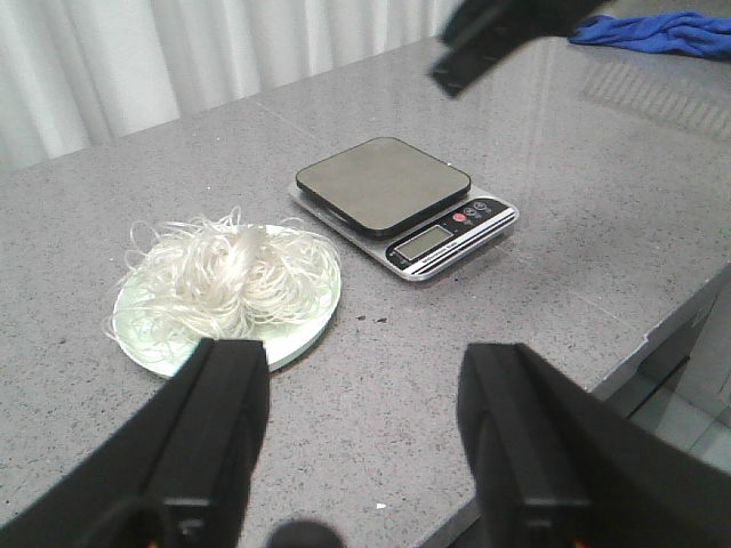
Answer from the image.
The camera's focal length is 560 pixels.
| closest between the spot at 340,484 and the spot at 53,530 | the spot at 53,530 |
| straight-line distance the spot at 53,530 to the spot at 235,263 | 34.9 cm |
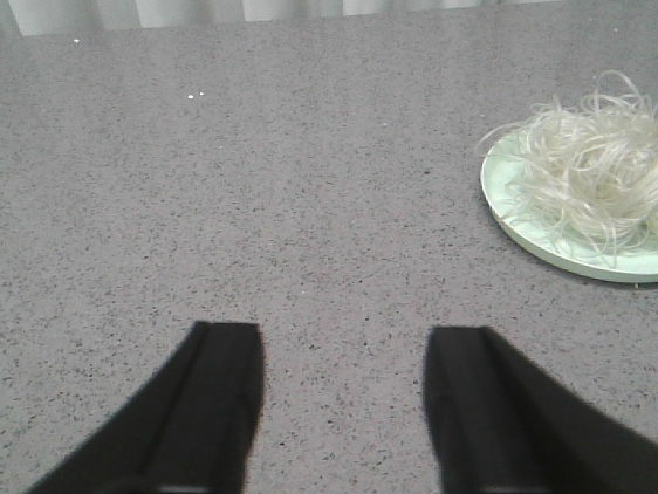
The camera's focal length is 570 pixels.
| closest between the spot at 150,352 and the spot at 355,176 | the spot at 150,352 |
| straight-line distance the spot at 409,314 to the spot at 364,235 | 8.2 cm |
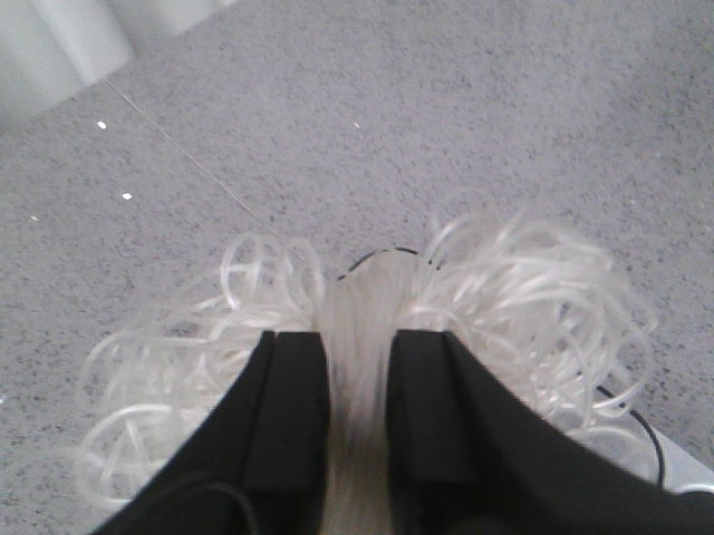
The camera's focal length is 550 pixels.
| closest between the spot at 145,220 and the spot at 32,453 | the spot at 32,453 |
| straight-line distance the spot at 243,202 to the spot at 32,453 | 16.4 cm |
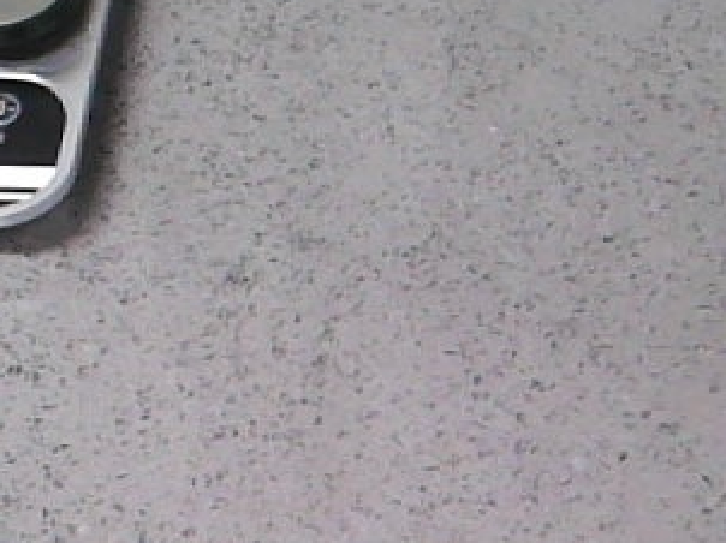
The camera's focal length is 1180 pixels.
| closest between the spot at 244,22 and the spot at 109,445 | the spot at 109,445 |
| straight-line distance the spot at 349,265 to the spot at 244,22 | 10.3 cm |
